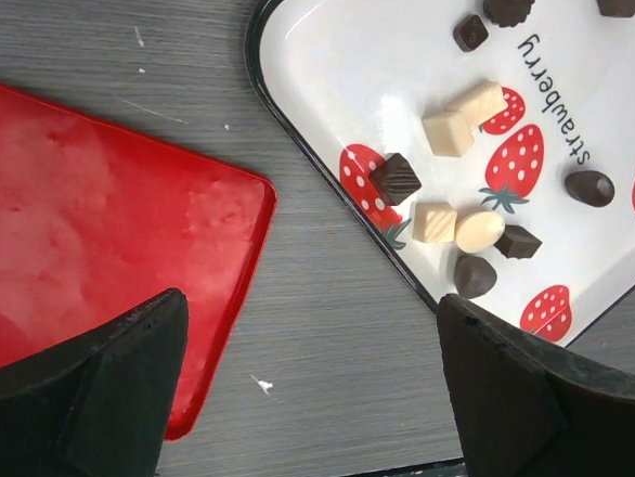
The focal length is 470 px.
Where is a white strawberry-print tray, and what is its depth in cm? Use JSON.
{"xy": [361, 66], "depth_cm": 28.8}
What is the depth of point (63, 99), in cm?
25.7
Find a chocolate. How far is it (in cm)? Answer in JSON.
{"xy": [393, 178], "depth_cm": 30.4}
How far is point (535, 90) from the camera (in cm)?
32.4
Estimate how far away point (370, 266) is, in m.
0.340
